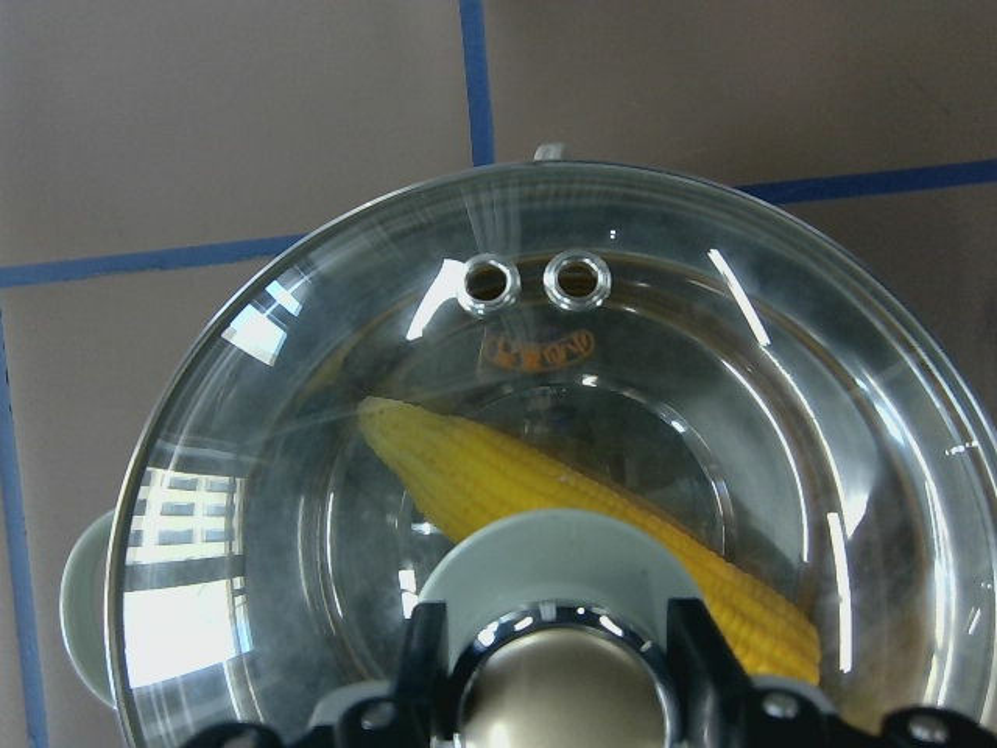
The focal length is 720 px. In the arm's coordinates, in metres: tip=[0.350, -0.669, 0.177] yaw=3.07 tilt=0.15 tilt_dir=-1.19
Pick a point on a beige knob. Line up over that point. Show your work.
Beige knob: at (561, 703)
Going straight down, the gripper lands at: (556, 639)
Error right in the picture ≈ 0.001 m
Error up in the picture ≈ -0.002 m
Picture right, in the arm's axes = (cos(yaw), sin(yaw)) = (cos(3.07), sin(3.07)) = (-0.997, 0.072)
Picture up, in the arm's axes = (-sin(yaw), cos(yaw)) = (-0.072, -0.997)
Move = error right · picture right + error up · picture up = 0.001 · (-0.997, 0.072) + (-0.002) · (-0.072, -0.997) = (-0.001, 0.002) m
Goal = tip + move = (0.350, -0.669) + (-0.001, 0.002) = (0.349, -0.667) m
Distance to move = √((-0.001)² + 0.002²) = 0.002 m
Lined up before moving (within 0.02 m)? 0.002 < 0.02, so yes
